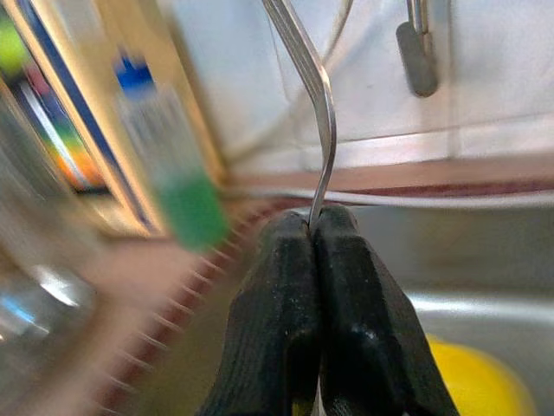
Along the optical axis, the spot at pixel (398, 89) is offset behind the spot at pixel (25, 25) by eight centimetres.
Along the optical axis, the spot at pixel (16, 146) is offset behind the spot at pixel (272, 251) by twenty-nine centimetres.
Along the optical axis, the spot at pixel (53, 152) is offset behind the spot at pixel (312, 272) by thirty-three centimetres.
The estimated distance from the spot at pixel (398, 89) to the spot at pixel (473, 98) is eight centimetres.
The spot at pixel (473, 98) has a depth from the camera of thirty-seven centimetres.
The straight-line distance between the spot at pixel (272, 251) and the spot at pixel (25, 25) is thirty-seven centimetres.
